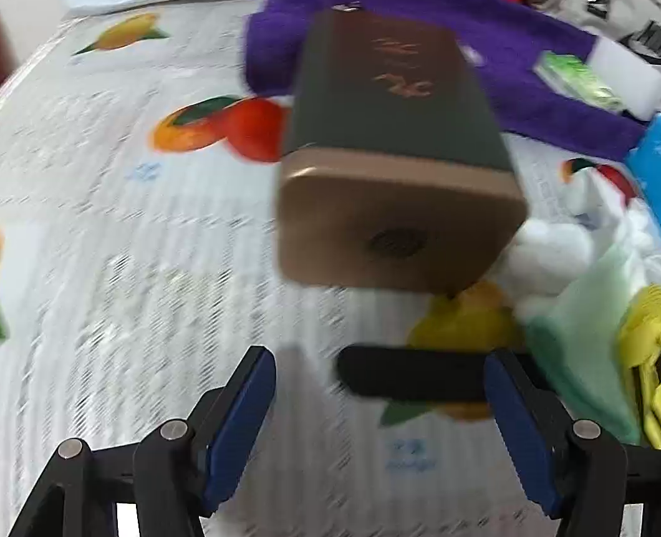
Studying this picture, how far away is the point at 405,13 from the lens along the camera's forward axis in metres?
0.29

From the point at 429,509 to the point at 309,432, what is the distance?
0.161 ft

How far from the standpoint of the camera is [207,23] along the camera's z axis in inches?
10.08

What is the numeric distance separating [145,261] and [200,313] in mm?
35

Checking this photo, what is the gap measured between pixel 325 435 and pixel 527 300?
0.10 meters

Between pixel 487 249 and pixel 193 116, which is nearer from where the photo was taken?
pixel 487 249

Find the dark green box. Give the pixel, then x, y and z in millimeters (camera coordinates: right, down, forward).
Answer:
[399,146], at (19, -35, 106)

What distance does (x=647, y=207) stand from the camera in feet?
0.67

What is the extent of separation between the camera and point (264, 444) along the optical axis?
11.6 cm

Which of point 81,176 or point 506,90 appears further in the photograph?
point 506,90

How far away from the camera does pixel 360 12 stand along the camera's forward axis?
6.13 inches

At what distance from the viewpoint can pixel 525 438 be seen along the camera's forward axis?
0.244 ft

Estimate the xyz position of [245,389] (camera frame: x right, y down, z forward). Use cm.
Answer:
(-2.3, 3.1, 9.4)

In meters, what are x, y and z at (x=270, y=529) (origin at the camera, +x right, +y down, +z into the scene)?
(-0.022, 0.083, 0.101)

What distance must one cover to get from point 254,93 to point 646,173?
0.903ft

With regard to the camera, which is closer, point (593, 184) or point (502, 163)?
point (502, 163)

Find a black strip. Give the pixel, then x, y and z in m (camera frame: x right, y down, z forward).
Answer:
(404,373), at (0.026, 0.038, 0.134)

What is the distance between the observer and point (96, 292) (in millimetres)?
136

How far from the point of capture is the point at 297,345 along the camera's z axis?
136 millimetres
